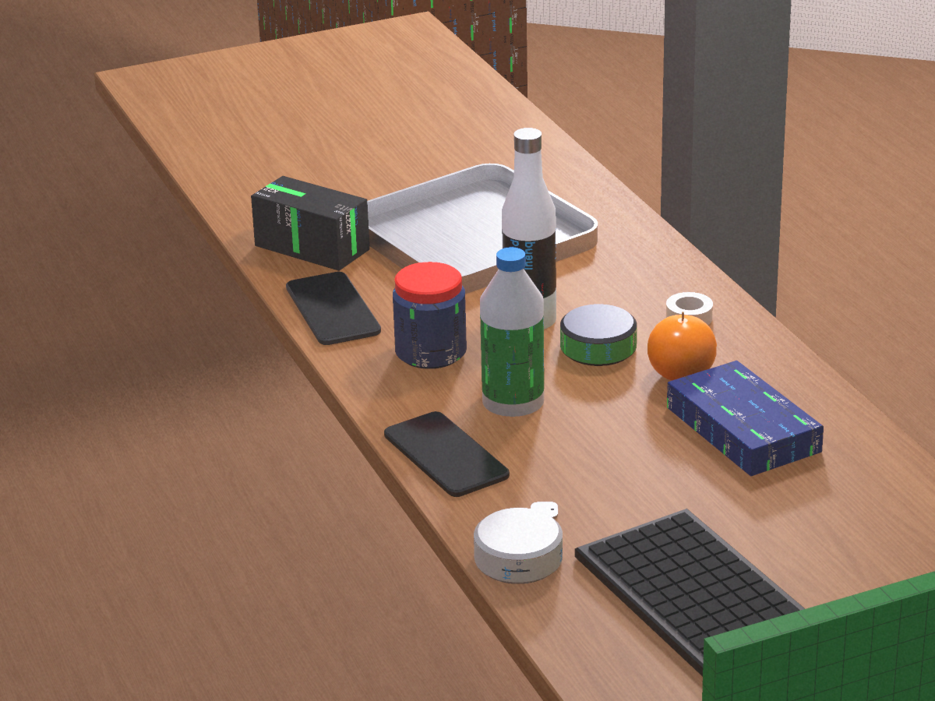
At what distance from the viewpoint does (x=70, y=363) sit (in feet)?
13.836

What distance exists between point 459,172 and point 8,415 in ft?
4.707

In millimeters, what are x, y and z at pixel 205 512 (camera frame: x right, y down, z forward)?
(-428, 265, 3788)

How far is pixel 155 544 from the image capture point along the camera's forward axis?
3712mm

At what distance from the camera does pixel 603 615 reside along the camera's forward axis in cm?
215.3

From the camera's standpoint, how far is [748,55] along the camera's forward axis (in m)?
3.768

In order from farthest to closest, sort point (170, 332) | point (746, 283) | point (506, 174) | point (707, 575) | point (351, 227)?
1. point (170, 332)
2. point (746, 283)
3. point (506, 174)
4. point (351, 227)
5. point (707, 575)

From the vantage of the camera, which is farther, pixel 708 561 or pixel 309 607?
pixel 309 607

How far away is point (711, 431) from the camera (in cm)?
239.4

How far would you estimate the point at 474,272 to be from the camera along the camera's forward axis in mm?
2690

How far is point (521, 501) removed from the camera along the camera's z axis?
2.320 meters

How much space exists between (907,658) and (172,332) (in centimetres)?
269.9

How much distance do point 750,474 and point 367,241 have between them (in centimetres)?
65.2

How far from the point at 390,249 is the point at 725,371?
1.613 feet

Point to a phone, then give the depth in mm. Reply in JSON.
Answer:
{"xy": [333, 308], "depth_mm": 2657}

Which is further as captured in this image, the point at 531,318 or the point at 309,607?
the point at 309,607

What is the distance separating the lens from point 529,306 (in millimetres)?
2403

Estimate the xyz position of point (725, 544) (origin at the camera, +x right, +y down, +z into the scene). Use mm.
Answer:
(248, 186, 2224)
